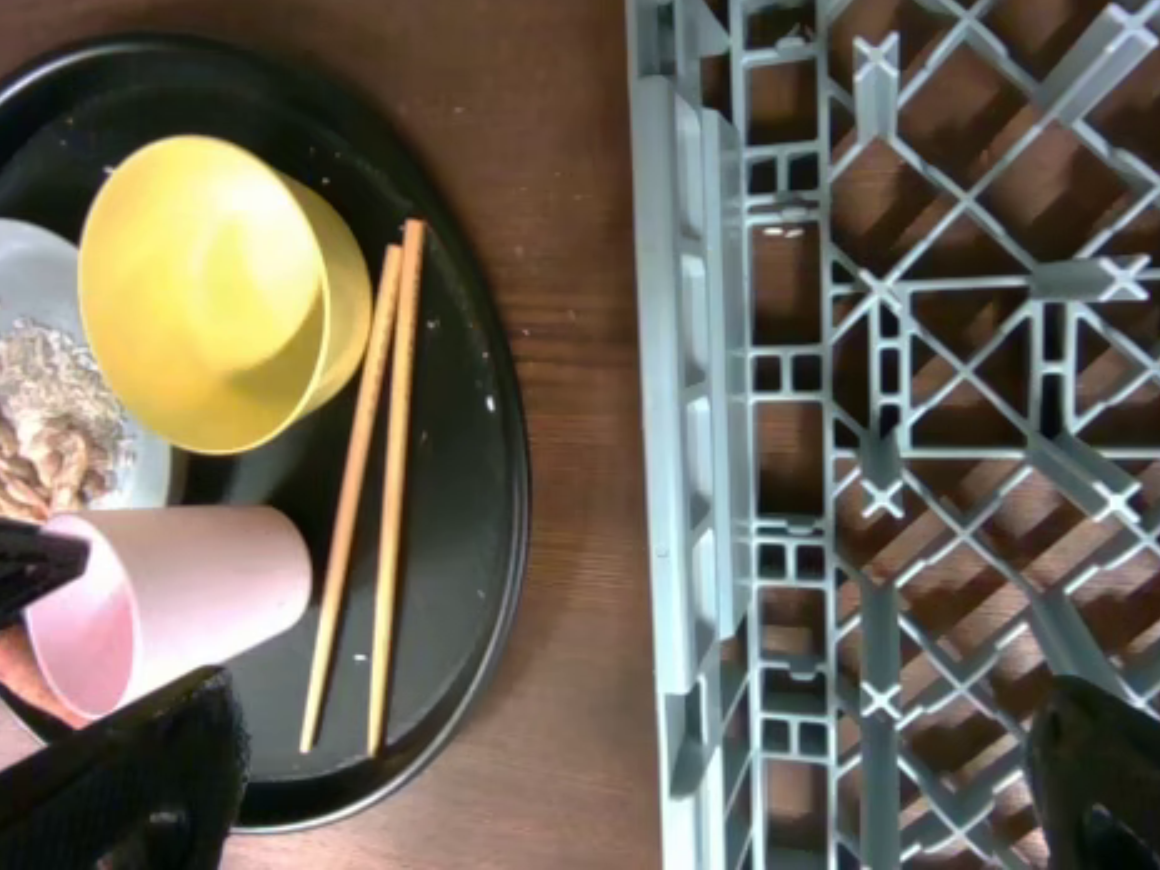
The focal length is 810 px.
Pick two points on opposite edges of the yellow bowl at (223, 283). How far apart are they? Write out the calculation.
Physical size ≈ 12.0 cm
Opposite edges: (106, 184), (323, 402)
Size in the image = √((323 − 106)² + (402 − 184)²) = 308 px
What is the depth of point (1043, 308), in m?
0.256
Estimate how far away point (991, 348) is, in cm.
25.8
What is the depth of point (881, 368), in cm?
27.5
